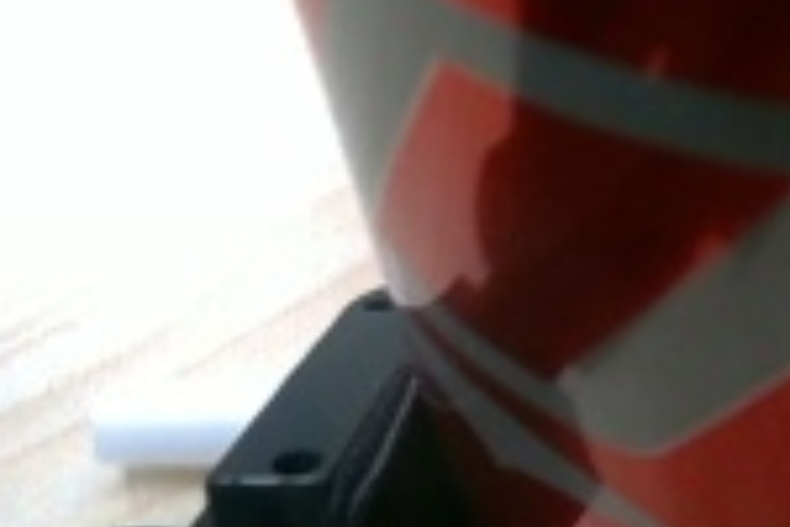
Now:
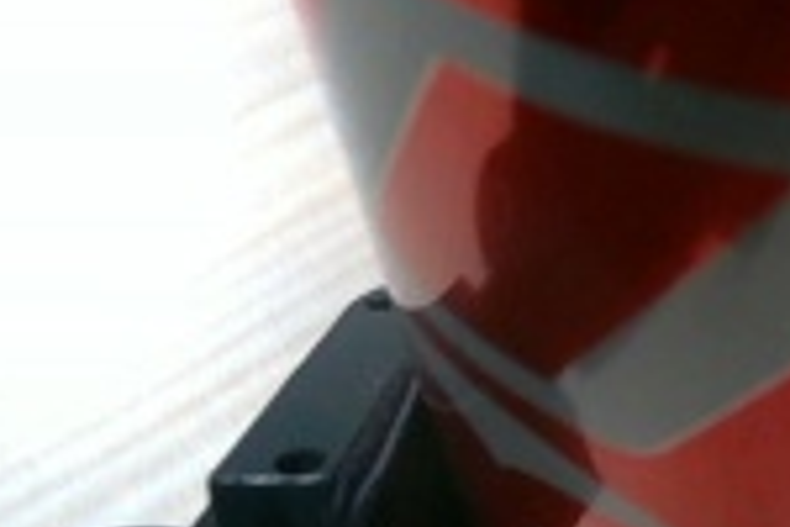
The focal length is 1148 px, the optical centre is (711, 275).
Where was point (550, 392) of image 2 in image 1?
on the gripper
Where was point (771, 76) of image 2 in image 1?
on the gripper
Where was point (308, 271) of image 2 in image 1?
out of view
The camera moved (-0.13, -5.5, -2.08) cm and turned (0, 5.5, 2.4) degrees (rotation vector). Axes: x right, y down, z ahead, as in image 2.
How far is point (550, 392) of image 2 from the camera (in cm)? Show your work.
Match in image 1: it moves with the camera, so can't triangulate
Depth by eye ≈ 5.8 cm
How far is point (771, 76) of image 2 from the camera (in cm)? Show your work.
Match in image 1: it moves with the camera, so can't triangulate
Depth by eye ≈ 4.0 cm
